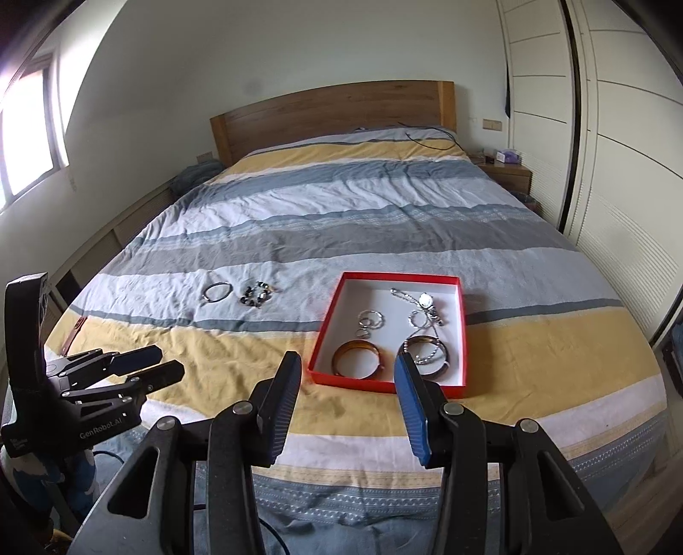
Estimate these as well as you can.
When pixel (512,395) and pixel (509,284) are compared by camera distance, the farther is pixel (509,284).
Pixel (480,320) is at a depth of 379 millimeters.
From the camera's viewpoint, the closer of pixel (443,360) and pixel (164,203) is pixel (443,360).
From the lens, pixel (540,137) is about 1133 millimeters away.
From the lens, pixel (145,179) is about 1429 millimeters away.
